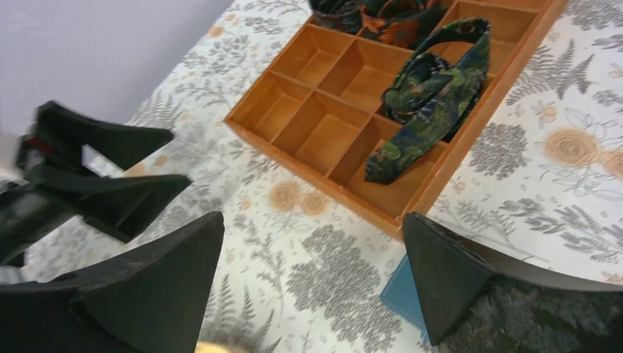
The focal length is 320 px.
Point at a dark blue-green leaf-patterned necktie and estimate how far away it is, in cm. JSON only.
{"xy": [431, 97], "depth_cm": 27.4}
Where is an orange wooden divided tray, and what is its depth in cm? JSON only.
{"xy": [308, 117], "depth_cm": 37.9}
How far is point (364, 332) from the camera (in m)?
0.284
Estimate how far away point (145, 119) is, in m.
0.550
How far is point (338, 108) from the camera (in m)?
0.364
